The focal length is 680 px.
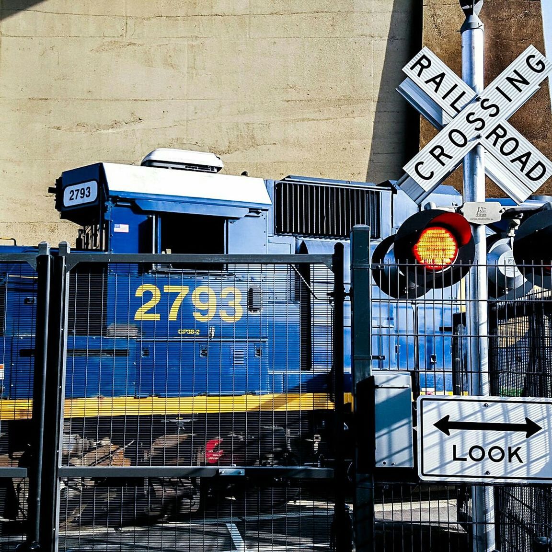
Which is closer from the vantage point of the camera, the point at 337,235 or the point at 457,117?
the point at 457,117

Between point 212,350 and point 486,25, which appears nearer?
point 212,350

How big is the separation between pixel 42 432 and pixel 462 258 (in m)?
2.91

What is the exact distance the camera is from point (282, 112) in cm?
1504

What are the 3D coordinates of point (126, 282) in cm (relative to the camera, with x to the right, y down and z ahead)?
(-113, 5, 514)

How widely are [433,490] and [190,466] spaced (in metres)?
5.04

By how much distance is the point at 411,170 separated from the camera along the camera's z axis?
5.04 meters

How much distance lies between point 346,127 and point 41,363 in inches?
477

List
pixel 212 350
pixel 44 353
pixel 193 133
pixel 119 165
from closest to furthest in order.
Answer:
pixel 44 353 → pixel 212 350 → pixel 119 165 → pixel 193 133

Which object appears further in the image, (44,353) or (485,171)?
(485,171)

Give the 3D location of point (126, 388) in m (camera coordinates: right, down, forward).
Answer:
(-0.90, 0.68, 4.10)

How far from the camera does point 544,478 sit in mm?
4016

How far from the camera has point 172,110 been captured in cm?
1500

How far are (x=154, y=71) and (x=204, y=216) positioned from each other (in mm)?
8499

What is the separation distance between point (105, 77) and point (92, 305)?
1185 centimetres

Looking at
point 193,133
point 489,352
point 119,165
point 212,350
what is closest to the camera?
point 489,352

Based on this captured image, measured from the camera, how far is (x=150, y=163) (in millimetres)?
8367

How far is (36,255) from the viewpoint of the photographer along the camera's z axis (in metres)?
4.14

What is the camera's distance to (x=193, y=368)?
13.4ft

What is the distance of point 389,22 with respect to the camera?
604 inches

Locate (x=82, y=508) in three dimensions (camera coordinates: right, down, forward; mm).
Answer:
(-1223, 1472, 4309)

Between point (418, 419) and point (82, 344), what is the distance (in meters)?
2.74

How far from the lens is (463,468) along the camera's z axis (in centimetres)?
404
